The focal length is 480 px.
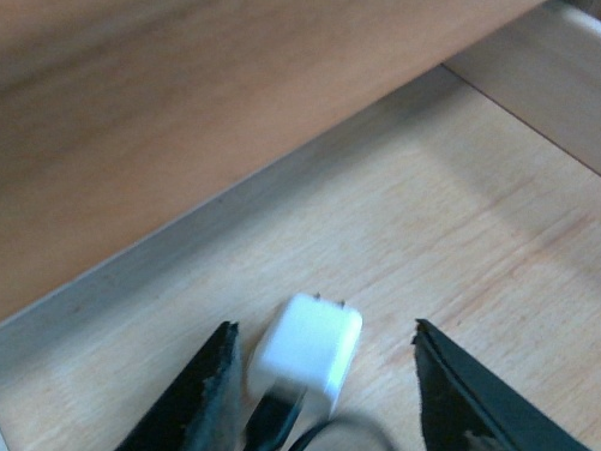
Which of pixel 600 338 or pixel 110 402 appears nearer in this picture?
pixel 110 402

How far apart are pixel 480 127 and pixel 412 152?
50mm

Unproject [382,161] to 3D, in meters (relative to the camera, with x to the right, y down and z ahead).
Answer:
(0.050, -0.039, 0.301)

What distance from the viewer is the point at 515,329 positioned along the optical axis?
0.242 metres

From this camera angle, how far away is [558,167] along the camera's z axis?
0.978ft

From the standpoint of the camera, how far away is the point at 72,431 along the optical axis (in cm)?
20.7

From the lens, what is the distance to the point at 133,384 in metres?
0.220

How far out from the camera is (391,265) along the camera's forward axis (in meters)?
0.261

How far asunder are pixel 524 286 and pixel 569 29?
137mm

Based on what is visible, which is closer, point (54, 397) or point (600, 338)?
point (54, 397)

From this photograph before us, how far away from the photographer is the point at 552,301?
9.90 inches

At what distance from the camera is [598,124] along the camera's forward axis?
28.0 centimetres

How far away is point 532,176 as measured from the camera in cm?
29.4

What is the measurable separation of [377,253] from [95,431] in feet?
0.545

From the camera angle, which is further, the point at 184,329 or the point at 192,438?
the point at 184,329

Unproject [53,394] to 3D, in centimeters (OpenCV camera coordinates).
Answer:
(-11.7, 8.0, 21.5)

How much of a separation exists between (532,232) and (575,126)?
2.85 inches

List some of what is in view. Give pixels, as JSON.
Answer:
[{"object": "white block", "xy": [306, 354]}]
